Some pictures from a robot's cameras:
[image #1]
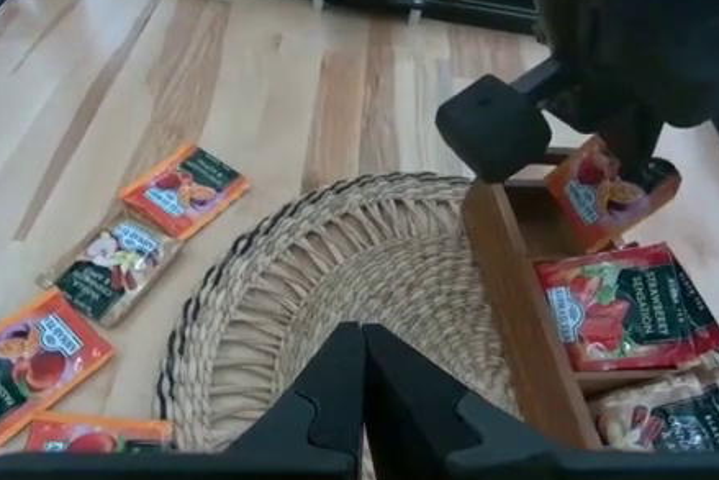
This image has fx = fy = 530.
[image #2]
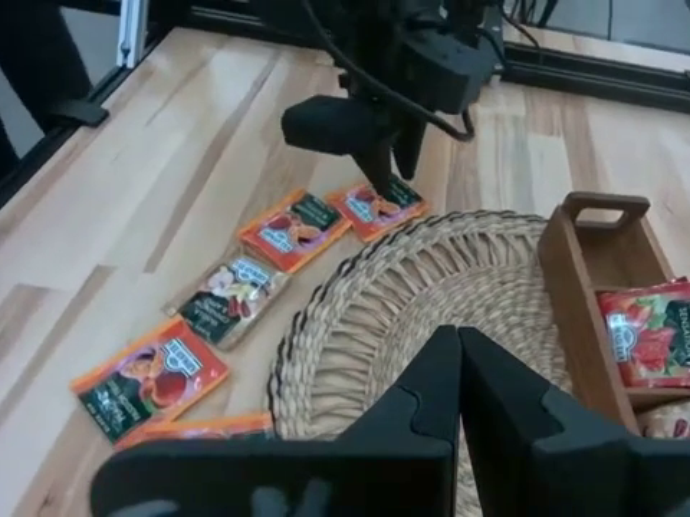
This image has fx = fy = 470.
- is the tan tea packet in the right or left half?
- left
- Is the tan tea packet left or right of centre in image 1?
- left
